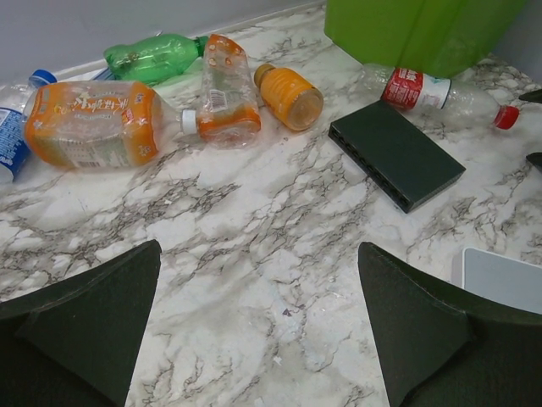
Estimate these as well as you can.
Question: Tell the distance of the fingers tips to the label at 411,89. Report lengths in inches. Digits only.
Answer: 16.4

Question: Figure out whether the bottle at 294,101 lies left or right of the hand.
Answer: right

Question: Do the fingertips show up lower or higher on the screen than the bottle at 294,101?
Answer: lower

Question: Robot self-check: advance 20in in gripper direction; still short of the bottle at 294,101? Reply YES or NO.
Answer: NO

